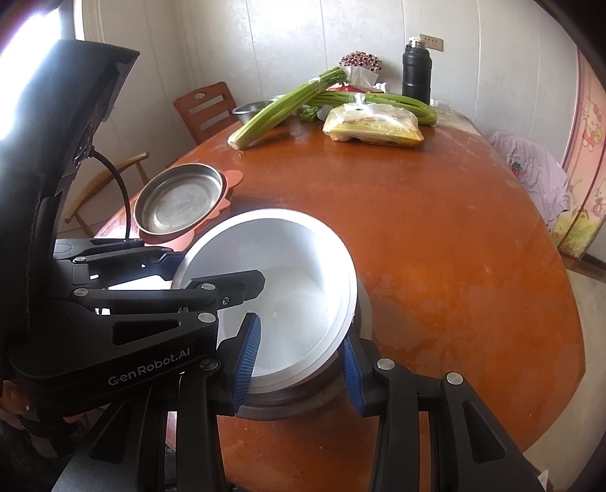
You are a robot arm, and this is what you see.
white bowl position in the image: (303, 265)
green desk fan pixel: not in view
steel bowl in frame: yes
